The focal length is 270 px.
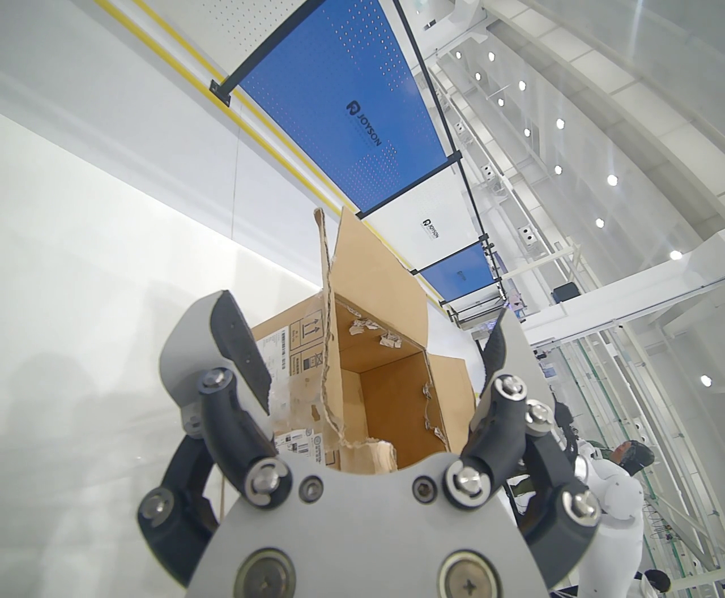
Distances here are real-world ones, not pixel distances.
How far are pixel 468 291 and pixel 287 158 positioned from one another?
3699 millimetres

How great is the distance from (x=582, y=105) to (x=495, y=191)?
237.1 centimetres

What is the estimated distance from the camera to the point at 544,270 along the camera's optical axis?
6001mm

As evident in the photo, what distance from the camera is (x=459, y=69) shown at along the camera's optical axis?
259.70 inches

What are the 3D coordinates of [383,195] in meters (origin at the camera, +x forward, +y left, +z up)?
(2.523, -0.142, 0.973)

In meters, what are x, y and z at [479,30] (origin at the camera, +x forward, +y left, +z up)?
(5.954, -2.606, 6.377)

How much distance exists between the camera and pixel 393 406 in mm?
520

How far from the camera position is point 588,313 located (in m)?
5.06

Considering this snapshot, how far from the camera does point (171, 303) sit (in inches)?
12.31

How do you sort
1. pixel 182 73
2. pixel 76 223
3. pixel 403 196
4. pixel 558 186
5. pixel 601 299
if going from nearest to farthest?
pixel 76 223 < pixel 182 73 < pixel 403 196 < pixel 601 299 < pixel 558 186

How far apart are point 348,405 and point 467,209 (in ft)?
9.37

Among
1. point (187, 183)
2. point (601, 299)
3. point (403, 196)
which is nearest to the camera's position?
point (187, 183)

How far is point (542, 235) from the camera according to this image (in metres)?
6.10

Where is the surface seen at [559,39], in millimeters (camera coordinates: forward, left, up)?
(5095, -3985, 5470)

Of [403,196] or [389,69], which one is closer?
[389,69]

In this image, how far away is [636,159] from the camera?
4.82 metres

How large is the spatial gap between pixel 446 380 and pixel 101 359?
528 millimetres

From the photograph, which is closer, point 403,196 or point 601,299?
point 403,196

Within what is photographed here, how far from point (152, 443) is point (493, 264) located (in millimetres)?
4363

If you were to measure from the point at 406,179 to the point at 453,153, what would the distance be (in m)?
0.44

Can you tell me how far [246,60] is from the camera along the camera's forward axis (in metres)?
1.48

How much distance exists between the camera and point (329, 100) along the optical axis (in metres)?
1.74

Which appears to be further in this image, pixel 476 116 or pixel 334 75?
pixel 476 116
